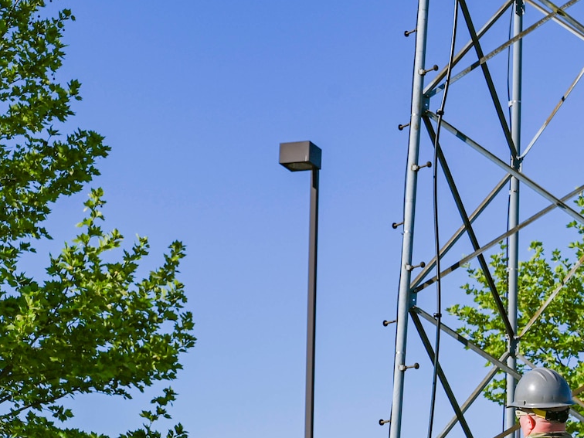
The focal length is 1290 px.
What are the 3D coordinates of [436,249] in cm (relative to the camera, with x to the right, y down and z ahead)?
(109, 23, 984)

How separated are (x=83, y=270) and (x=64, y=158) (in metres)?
1.60

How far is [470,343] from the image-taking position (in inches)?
367

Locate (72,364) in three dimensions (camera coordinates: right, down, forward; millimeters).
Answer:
(-2328, 1537, 13537)

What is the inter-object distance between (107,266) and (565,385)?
9355 mm

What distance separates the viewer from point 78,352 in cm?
1361

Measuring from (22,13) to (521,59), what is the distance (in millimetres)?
6703

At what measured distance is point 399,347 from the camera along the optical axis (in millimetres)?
9162

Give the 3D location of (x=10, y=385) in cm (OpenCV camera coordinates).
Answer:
(-299, 176, 1355)

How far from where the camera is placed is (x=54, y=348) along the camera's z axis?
1332cm

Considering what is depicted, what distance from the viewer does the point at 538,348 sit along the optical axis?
2037 centimetres

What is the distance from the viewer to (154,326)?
14330 millimetres

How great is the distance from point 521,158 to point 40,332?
559 centimetres

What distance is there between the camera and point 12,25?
15323 millimetres

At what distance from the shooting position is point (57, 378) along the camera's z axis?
13.6 meters

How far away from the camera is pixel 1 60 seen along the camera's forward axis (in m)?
15.0
